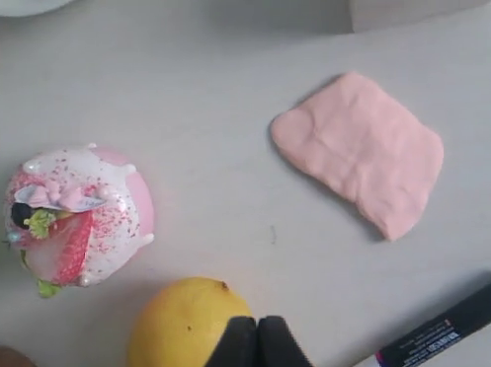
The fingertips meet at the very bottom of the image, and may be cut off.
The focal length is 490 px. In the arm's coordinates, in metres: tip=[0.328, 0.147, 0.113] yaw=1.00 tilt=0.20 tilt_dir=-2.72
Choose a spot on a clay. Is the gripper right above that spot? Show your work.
Clay: pixel (351, 137)
Going straight down, the gripper lands at: (296, 222)
Error right in the picture ≈ 0.024 m
Error up in the picture ≈ 0.044 m
Picture right, in the arm's axes = (cos(yaw), sin(yaw)) = (cos(1.00), sin(1.00)) = (0.540, 0.841)
Picture up, in the arm's axes = (-sin(yaw), cos(yaw)) = (-0.841, 0.540)
Move = error right · picture right + error up · picture up = 0.024 · (0.540, 0.841) + 0.044 · (-0.841, 0.540) = (-0.024, 0.044) m
Goal = tip + move = (0.328, 0.147) + (-0.024, 0.044) = (0.304, 0.191) m
Length of the move = √((-0.024)² + 0.044²) = 0.050 m
Lined up (within 0.02 m)? 0.050 ≥ 0.02, so no
